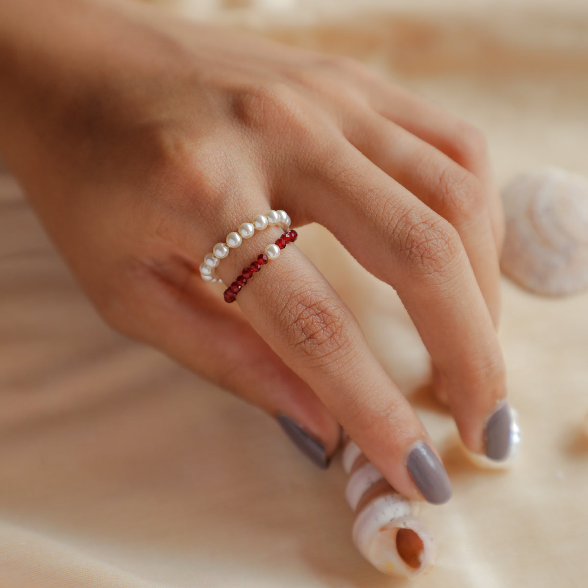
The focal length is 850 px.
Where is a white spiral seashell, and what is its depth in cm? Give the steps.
Location: (384, 520)
Edges: (344, 441), (416, 575)
Size in pixels = √((416 - 344)² + (575 - 441)²) = 152 px
Physical size ≈ 3.3 cm
Depth = focal length · physical size / size in pixels = 850 · 3.3 / 152 = 18.5 cm
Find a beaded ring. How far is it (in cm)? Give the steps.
Location: (238, 240)
Edges: (200, 271), (284, 210)
Size in pixels = √((284 - 200)² + (271 - 210)²) = 104 px
Physical size ≈ 2.3 cm
Depth = focal length · physical size / size in pixels = 850 · 2.3 / 104 = 18.8 cm
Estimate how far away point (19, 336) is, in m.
0.229
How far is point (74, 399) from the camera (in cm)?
21.8
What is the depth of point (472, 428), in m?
0.195
